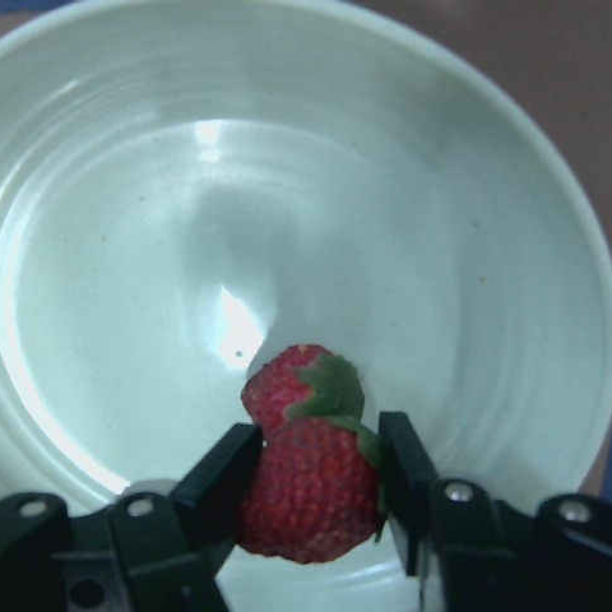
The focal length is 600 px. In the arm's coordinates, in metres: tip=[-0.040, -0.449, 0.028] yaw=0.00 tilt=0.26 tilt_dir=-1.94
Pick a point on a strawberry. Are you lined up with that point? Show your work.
Strawberry: pixel (306, 381)
Where the gripper would land: (315, 448)
Offset right in the image: about -0.002 m
Offset up in the image: about 0.018 m
Image right, in the arm's axes = (cos(yaw), sin(yaw)) = (cos(0.00), sin(0.00)) = (1.000, 0.000)
Image up, in the arm's axes = (-sin(yaw), cos(yaw)) = (0.000, 1.000)
Move = offset right * image right + offset up * image up = -0.002 * (1.000, 0.000) + 0.018 * (0.000, 1.000) = (-0.002, 0.018) m
New position = tip + move = (-0.040, -0.449) + (-0.002, 0.018) = (-0.042, -0.431) m
Length of the move = sqrt((-0.002)^2 + 0.018^2) = 0.018 m
Lined up (within 0.02 m)? 0.018 < 0.02, so yes
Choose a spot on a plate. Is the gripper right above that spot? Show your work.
Plate: pixel (151, 196)
Where the gripper would land: (315, 448)
Offset right in the image: about -0.045 m
Offset up in the image: about 0.062 m
Image right, in the arm's axes = (cos(yaw), sin(yaw)) = (cos(0.00), sin(0.00)) = (1.000, 0.000)
Image up, in the arm's axes = (-sin(yaw), cos(yaw)) = (0.000, 1.000)
Move = offset right * image right + offset up * image up = -0.045 * (1.000, 0.000) + 0.062 * (0.000, 1.000) = (-0.045, 0.062) m
New position = tip + move = (-0.040, -0.449) + (-0.045, 0.062) = (-0.085, -0.387) m
Length of the move = sqrt((-0.045)^2 + 0.062^2) = 0.077 m
Lined up (within 0.02 m)? 0.077 >= 0.02, so no
